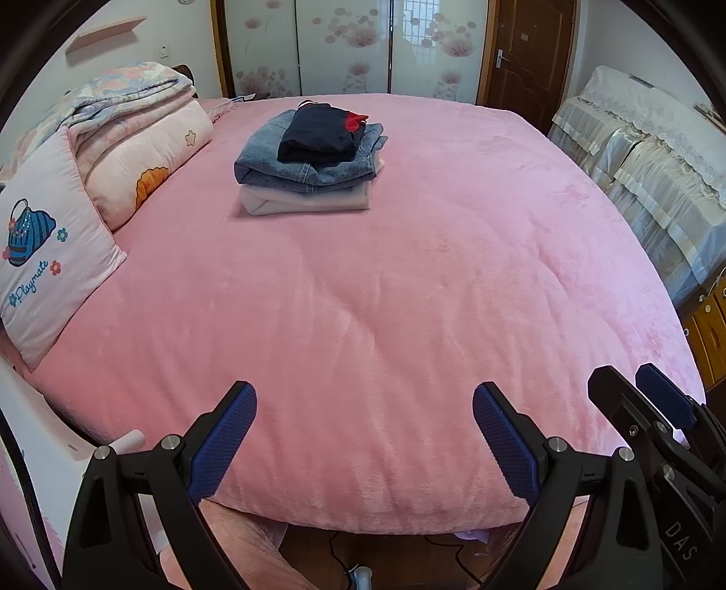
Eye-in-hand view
Question: Report the depth value at the pink bed seen at x=386, y=318. Answer in inches. Leave out the unit.
Answer: 14.1

Question: is the point at x=578, y=218 further away than 40 inches from cam
Answer: No.

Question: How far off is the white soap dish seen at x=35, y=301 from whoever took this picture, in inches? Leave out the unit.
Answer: Not in frame.

